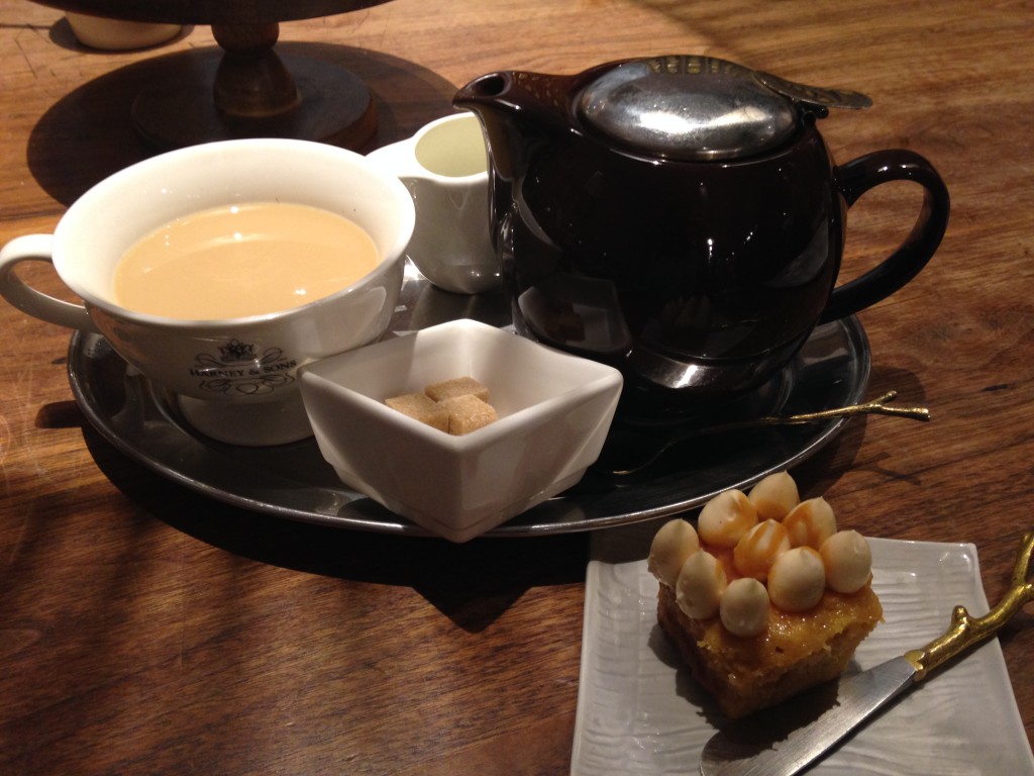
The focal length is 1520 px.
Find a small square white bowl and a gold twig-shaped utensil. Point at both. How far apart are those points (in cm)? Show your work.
Small square white bowl: pixel (477, 460), depth ≈ 49.4 cm
Gold twig-shaped utensil: pixel (777, 419), depth ≈ 57.0 cm
Difference across the image ≈ 11.1 cm
Depth difference = 57.0 - 49.4 = 7.6 cm
Straight-line distance = √(difference across the image² + depth difference²) = √(11.1² + 7.6²) = 13.5 cm
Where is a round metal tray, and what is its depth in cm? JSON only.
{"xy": [571, 510], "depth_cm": 53.5}
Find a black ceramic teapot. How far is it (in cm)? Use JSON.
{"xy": [682, 217], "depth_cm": 50.7}
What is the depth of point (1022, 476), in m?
0.576
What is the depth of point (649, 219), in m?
0.509
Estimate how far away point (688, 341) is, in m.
0.527
